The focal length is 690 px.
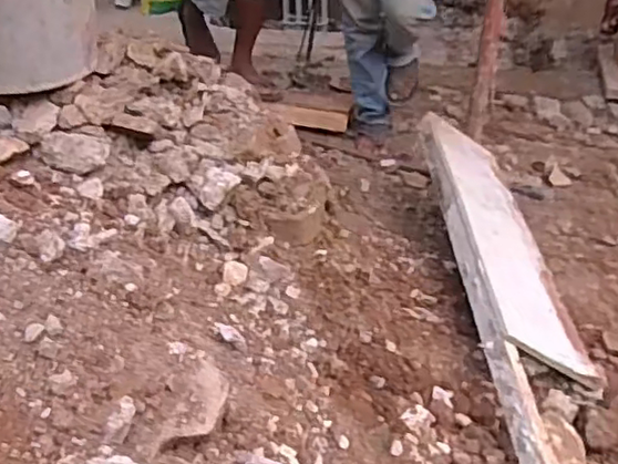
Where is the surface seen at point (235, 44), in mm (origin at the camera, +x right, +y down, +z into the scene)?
(-255, -643, 2370)

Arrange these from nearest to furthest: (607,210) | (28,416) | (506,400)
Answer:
1. (28,416)
2. (506,400)
3. (607,210)

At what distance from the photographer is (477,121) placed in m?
1.972

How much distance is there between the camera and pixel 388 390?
115.4 cm

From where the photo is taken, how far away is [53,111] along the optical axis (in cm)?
114.5

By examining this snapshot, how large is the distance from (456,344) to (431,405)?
18.2 cm

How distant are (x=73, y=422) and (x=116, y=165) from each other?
0.519m

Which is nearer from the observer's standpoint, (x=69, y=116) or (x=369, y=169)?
(x=69, y=116)

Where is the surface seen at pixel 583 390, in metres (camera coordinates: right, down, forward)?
(0.464, 0.272, 1.283)

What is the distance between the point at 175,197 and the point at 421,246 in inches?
26.41

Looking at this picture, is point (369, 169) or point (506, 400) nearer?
point (506, 400)

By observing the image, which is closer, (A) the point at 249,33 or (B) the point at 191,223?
(B) the point at 191,223

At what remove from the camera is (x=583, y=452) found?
1.136 meters

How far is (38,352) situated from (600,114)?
7.544 feet

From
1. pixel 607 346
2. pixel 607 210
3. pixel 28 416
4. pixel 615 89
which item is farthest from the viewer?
pixel 615 89

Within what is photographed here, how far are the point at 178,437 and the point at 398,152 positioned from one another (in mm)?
1550

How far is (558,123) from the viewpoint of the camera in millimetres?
2489

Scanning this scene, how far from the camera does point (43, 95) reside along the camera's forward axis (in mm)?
1172

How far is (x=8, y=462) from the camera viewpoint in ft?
2.244

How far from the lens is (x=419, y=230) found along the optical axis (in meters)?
1.741

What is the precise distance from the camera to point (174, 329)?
3.101 feet

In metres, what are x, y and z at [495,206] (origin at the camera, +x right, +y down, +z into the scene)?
(0.393, -0.055, 1.572)

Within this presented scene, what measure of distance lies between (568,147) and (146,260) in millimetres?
1649
